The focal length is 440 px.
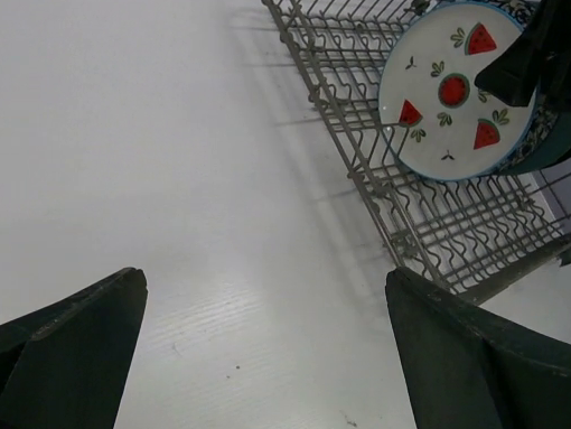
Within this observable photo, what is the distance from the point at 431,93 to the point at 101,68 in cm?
37.9

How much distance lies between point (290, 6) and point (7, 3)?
1.139 feet

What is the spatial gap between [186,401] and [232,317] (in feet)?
0.263

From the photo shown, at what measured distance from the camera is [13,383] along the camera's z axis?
77 mm

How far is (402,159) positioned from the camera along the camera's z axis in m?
0.588

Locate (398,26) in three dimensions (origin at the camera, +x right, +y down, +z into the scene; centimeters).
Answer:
(18.7, -31.2, 73.0)

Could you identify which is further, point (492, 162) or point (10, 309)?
point (492, 162)

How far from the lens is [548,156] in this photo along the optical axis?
525 mm

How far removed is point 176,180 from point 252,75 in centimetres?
18.3

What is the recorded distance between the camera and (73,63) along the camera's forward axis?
16.37 inches

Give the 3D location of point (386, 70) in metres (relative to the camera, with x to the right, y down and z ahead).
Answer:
(0.134, -0.191, 0.581)

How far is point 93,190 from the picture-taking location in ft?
1.236

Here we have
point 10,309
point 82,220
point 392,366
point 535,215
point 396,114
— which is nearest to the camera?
point 10,309

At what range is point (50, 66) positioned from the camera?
40.4 cm

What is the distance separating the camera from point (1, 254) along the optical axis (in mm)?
323

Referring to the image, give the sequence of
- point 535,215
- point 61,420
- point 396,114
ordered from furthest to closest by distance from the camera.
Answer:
point 535,215
point 396,114
point 61,420

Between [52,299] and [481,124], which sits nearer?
[52,299]

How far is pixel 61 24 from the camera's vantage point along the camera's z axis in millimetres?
425

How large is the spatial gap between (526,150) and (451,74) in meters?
0.123

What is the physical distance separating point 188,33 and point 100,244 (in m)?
0.276

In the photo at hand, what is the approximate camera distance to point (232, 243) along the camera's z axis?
42.2 centimetres

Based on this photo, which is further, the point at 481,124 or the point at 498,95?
the point at 481,124

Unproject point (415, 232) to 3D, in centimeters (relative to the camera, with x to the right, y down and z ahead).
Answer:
(16.1, 2.2, 54.2)
